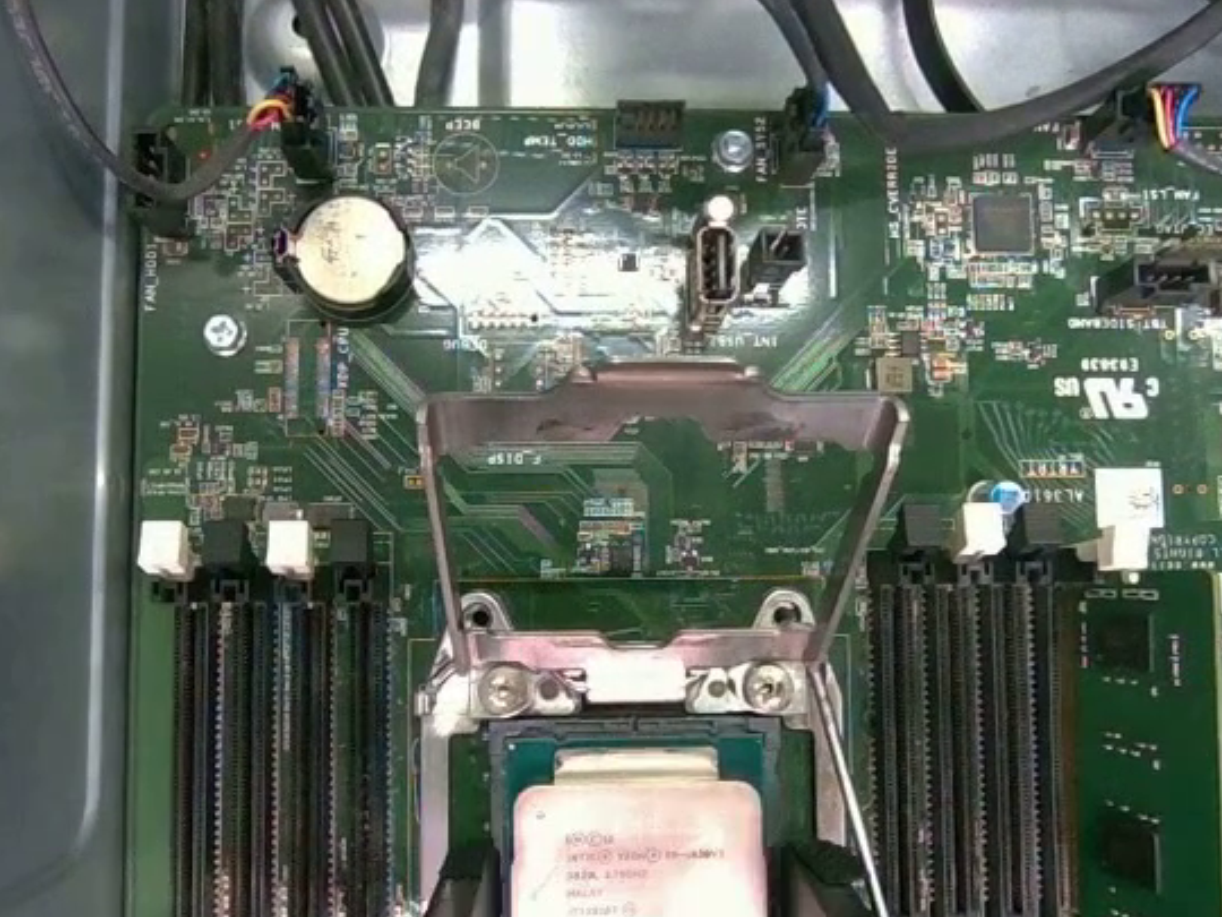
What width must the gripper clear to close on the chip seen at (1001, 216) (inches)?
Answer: 0.5 inches.
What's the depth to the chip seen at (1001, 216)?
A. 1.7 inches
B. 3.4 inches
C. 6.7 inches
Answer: C
